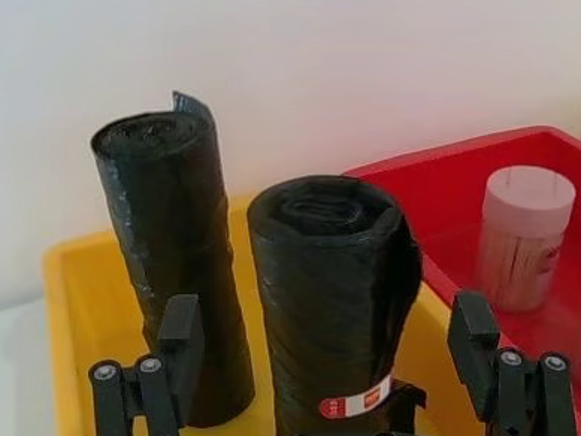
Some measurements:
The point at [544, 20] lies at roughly 49.0cm from the camera.
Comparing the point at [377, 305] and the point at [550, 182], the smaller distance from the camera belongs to the point at [377, 305].
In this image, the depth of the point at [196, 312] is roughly 17.2cm.
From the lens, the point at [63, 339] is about 30.5cm away.
